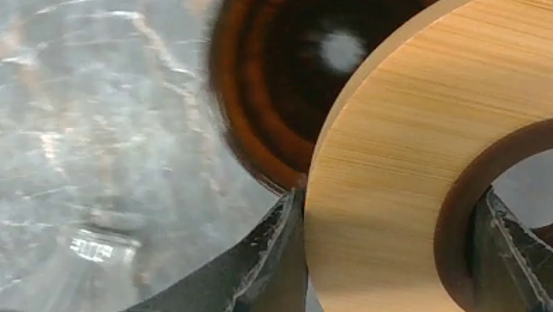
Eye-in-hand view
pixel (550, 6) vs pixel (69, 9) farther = pixel (69, 9)
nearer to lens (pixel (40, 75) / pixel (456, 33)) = pixel (456, 33)
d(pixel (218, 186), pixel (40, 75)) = 9.1 cm
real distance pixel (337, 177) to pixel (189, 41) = 17.4 cm
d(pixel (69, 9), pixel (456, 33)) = 21.3 cm
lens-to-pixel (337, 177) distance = 13.1 cm
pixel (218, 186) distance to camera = 30.4 cm
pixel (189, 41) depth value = 28.7 cm
